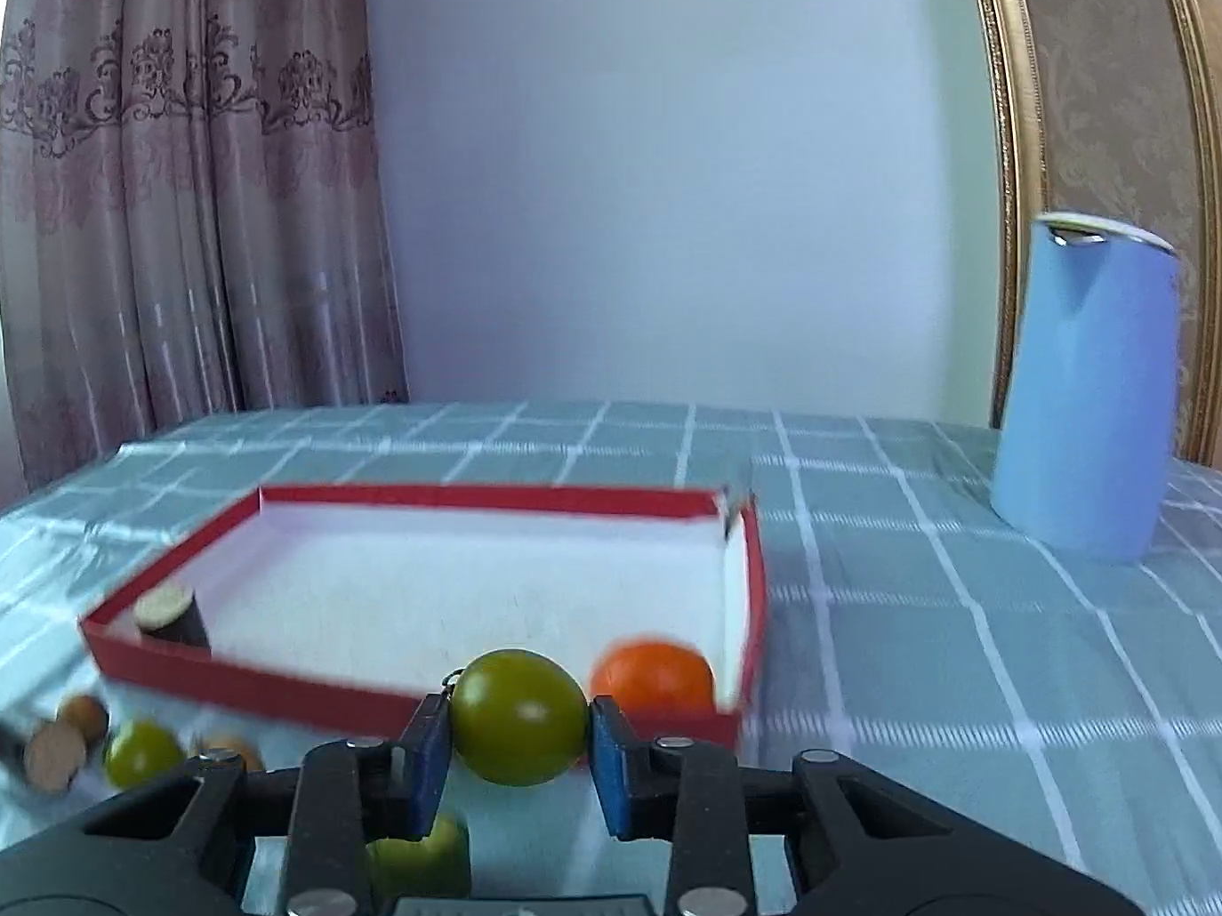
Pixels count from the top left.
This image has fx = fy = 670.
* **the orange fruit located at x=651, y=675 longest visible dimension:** 4 centimeters
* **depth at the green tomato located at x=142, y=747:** 22 centimeters
